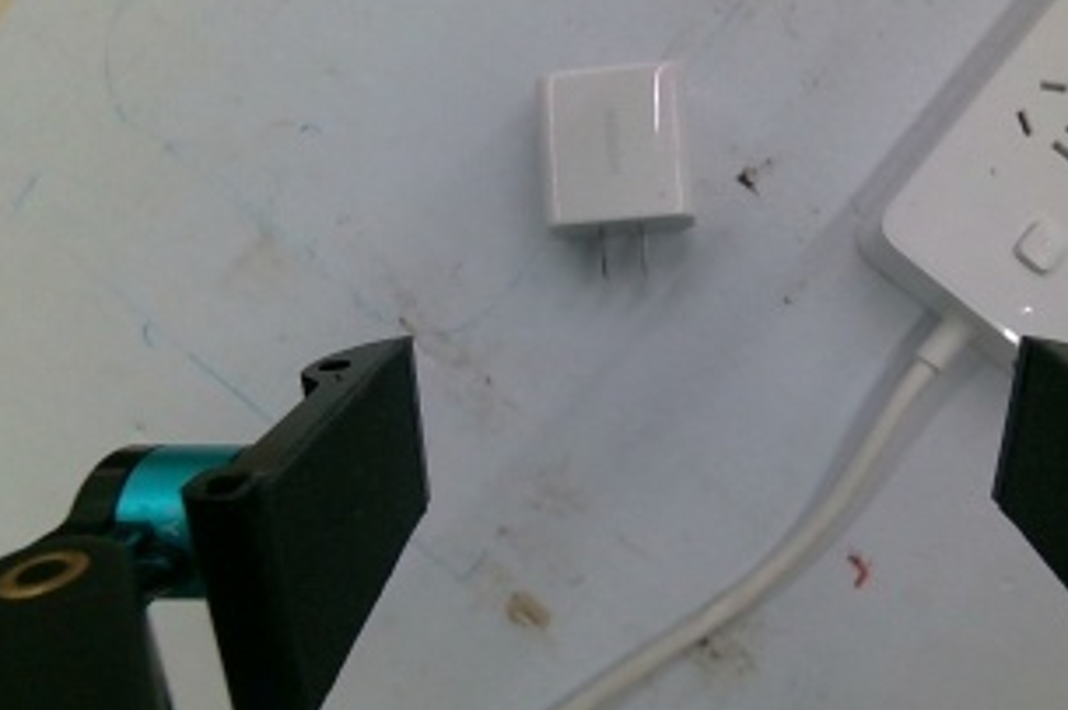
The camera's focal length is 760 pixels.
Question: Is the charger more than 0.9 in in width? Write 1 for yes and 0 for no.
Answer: 1

